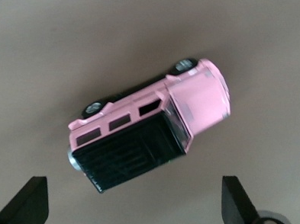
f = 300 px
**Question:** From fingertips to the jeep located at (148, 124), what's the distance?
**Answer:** 4.6 centimetres

